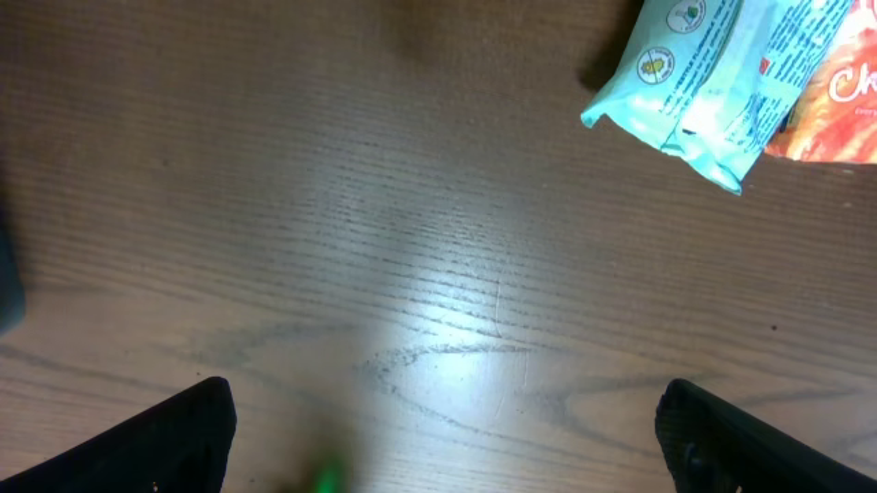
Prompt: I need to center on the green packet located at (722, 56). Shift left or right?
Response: Right, no doubt.

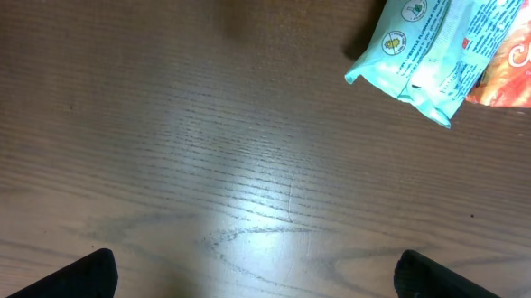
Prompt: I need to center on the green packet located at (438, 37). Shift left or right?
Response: Right, no doubt.

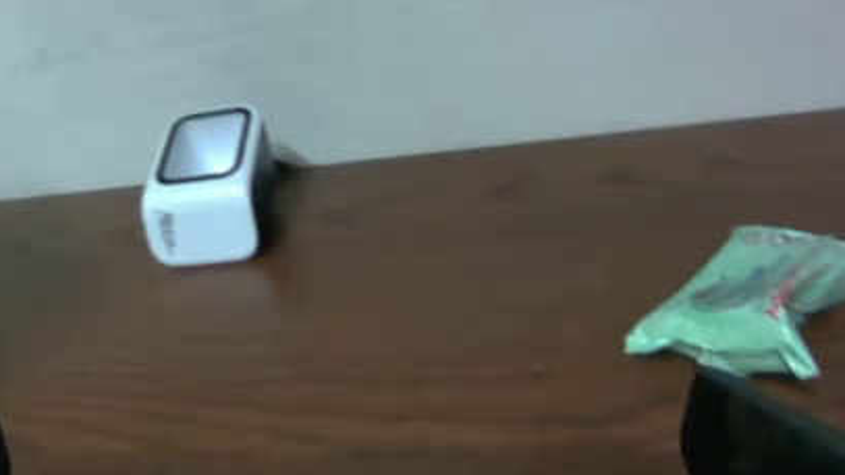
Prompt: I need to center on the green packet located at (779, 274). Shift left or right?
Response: Right, no doubt.

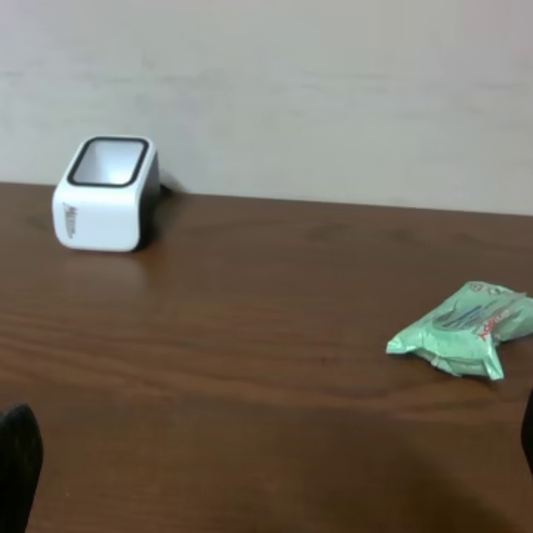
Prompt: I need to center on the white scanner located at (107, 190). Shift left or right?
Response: Left, no doubt.

